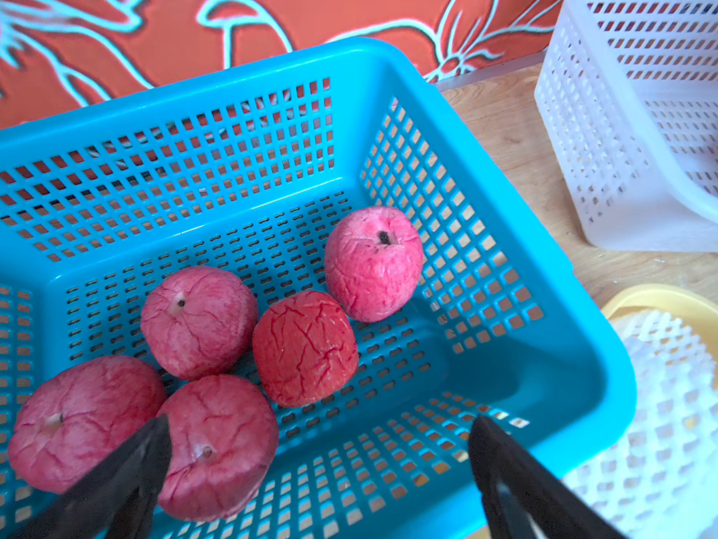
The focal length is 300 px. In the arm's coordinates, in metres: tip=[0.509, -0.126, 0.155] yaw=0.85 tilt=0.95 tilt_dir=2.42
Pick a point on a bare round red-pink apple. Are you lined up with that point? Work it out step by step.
Bare round red-pink apple: pixel (88, 408)
Where the gripper would land if lowered straight down: (320, 429)
Offset right in the image: about -0.121 m
Offset up in the image: about 0.009 m
Image right, in the arm's axes = (cos(yaw), sin(yaw)) = (cos(0.85), sin(0.85)) = (0.660, 0.751)
Image up, in the arm's axes = (-sin(yaw), cos(yaw)) = (-0.751, 0.660)
Move = offset right * image right + offset up * image up = -0.121 * (0.660, 0.751) + 0.009 * (-0.751, 0.660) = (-0.087, -0.085) m
New position = tip + move = (0.509, -0.126) + (-0.087, -0.085) = (0.422, -0.211) m
Distance to move = sqrt((-0.087)^2 + (-0.085)^2) = 0.122 m
Lined up (within 0.02 m)? 0.122 >= 0.02, so no
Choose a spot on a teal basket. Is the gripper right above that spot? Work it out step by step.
Teal basket: pixel (41, 221)
Where the gripper would land if lowered straight down: (320, 429)
Offset right in the image: about -0.202 m
Offset up in the image: about 0.124 m
Image right, in the arm's axes = (cos(yaw), sin(yaw)) = (cos(0.85), sin(0.85)) = (0.660, 0.751)
Image up, in the arm's axes = (-sin(yaw), cos(yaw)) = (-0.751, 0.660)
Move = offset right * image right + offset up * image up = -0.202 * (0.660, 0.751) + 0.124 * (-0.751, 0.660) = (-0.226, -0.070) m
New position = tip + move = (0.509, -0.126) + (-0.226, -0.070) = (0.283, -0.196) m
Distance to move = sqrt((-0.226)^2 + (-0.070)^2) = 0.237 m
Lined up (within 0.02 m)? 0.237 >= 0.02, so no
